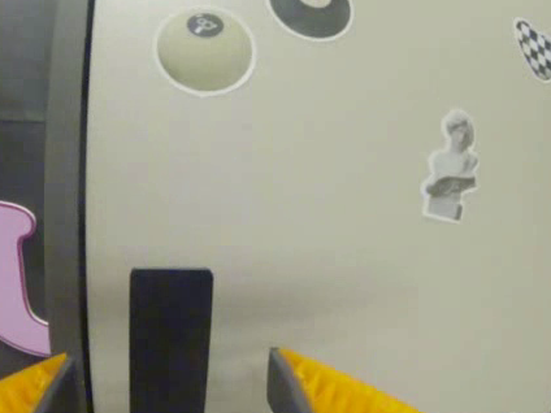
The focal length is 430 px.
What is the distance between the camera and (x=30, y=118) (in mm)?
553

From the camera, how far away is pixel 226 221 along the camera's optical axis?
17.7 centimetres

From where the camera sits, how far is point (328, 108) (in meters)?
0.19

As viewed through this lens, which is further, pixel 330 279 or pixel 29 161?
pixel 29 161

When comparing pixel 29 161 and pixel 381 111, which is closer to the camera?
pixel 381 111

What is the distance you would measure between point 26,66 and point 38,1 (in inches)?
5.42

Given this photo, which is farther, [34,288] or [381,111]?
[34,288]

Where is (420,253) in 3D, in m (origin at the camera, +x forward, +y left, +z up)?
(0.200, -0.072, -0.026)

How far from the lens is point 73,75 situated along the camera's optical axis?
16.7 cm

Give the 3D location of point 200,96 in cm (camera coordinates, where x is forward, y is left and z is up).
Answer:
(17.7, 3.1, 5.5)

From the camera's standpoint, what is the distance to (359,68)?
0.19m

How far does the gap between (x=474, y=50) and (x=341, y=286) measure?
169 mm

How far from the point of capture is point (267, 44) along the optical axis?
181 mm

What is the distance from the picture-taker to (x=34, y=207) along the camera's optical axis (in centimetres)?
56.1

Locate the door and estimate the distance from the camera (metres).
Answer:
[352,225], 0.190 metres

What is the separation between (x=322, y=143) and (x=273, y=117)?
0.03m

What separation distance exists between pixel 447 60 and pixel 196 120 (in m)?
0.14

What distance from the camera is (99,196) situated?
17.2 cm

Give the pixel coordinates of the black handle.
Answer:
(169, 382)
